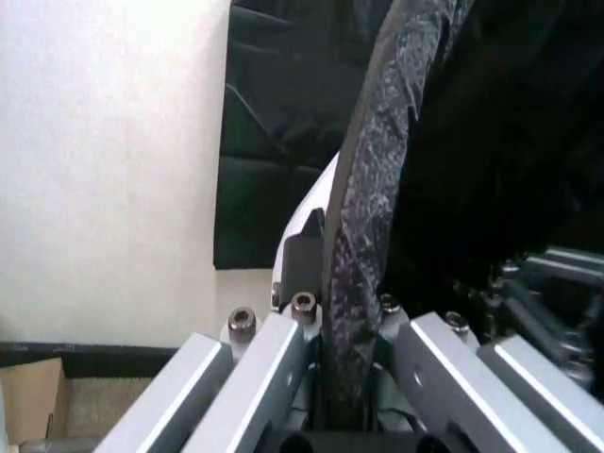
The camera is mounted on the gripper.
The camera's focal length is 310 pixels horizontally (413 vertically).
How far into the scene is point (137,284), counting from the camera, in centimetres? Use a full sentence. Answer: Point (137,284) has a depth from the camera of 43.7 cm.
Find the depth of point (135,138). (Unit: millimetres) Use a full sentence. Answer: From where the picture was taken, point (135,138) is about 357 mm away.
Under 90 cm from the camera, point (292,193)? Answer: yes
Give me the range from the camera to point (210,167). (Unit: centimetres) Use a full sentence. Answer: The estimated depth of point (210,167) from the camera is 38.8 cm.
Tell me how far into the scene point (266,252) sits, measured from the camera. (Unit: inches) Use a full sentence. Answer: The estimated depth of point (266,252) from the camera is 16.0 in.
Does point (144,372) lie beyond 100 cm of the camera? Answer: no
